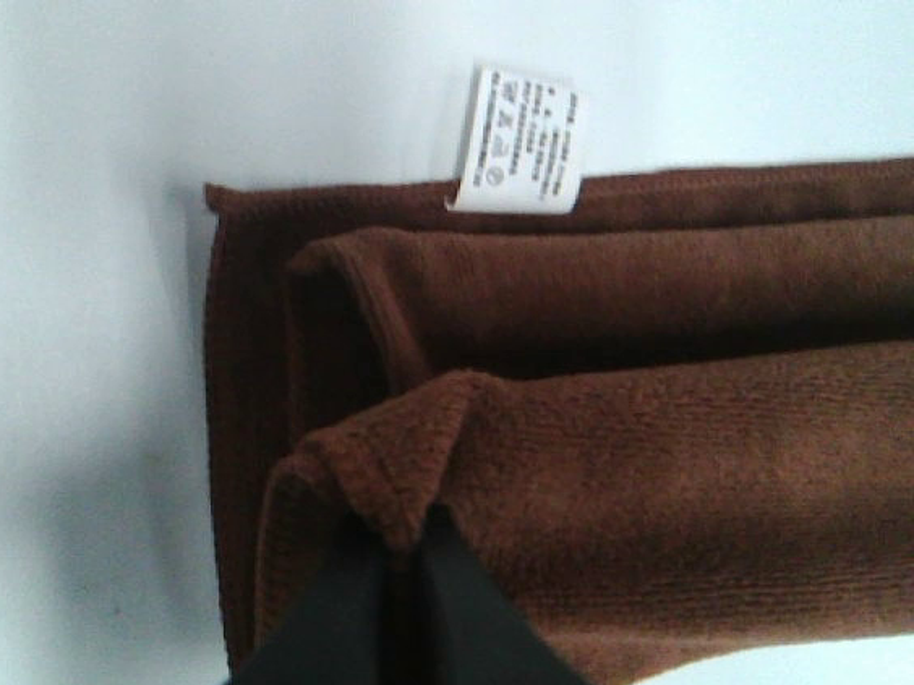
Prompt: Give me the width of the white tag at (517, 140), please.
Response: approximately 2.8 cm

